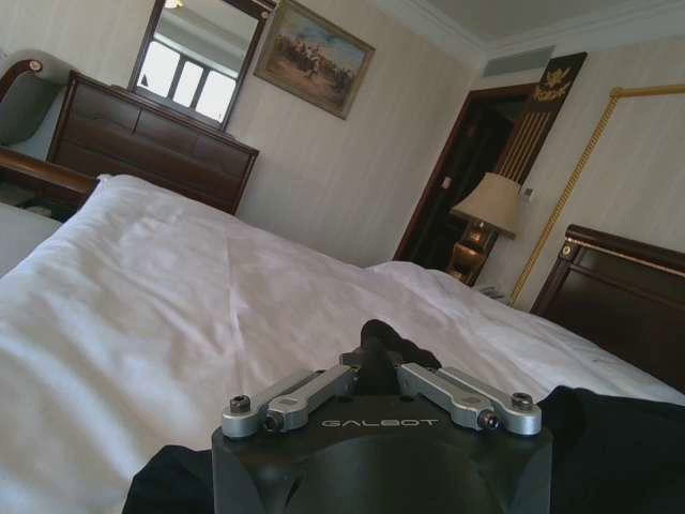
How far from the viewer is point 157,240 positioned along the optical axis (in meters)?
0.875

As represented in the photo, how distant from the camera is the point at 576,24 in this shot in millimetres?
2779

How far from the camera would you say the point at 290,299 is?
34.06 inches

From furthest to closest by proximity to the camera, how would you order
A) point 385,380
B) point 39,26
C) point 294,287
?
point 39,26 → point 294,287 → point 385,380

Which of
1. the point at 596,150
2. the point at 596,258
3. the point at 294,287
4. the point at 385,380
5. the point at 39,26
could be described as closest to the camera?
the point at 385,380

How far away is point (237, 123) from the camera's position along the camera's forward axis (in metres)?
3.206

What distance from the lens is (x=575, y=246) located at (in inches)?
87.34

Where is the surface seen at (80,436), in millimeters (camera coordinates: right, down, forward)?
(-207, 136, 328)

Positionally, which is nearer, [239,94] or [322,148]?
[239,94]

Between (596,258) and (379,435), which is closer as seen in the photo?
(379,435)

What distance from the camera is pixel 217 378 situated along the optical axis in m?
0.473

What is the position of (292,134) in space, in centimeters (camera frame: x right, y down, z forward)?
(-41.6, -102.6, 336.2)

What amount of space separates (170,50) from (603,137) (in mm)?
2811

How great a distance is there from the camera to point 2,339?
39.4cm

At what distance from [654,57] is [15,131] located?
11.905 feet

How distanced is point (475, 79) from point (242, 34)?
6.557ft

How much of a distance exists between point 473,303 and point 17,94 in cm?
254.6

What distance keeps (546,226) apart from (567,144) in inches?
21.00

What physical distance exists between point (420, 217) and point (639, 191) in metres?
1.932

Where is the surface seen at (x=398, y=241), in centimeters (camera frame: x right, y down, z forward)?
(50.2, -20.3, 395.8)

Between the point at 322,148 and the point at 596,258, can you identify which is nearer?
the point at 596,258

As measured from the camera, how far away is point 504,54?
3416mm

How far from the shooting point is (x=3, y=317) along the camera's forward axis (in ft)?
1.398
